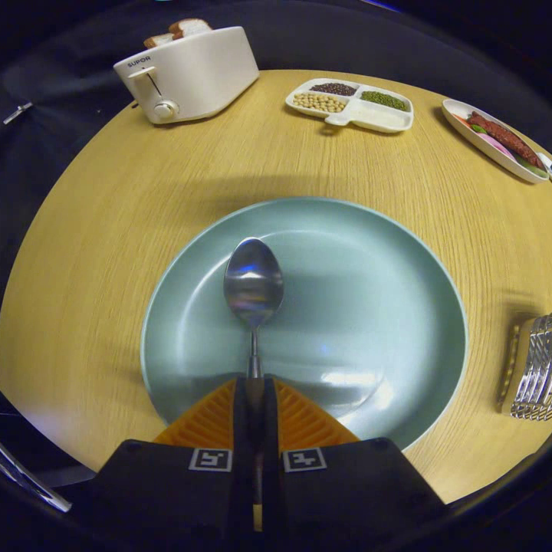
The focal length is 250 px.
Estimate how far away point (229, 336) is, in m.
0.162
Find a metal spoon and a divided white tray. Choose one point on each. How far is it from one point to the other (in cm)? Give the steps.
Metal spoon: pixel (254, 277), depth: about 16.3 cm
Divided white tray: pixel (366, 113), depth: about 21.1 cm
Offset in the image plane: about 26.6 cm
Depth offset = 21.1 - 16.3 = 4.8 cm
Total distance = sqrt(offset in the image plane^2 + depth offset^2) = sqrt(26.6^2 + 4.8^2) = 27.0 cm
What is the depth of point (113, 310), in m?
0.198
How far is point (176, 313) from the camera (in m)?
0.164
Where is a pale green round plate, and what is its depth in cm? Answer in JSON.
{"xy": [363, 338], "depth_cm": 15.0}
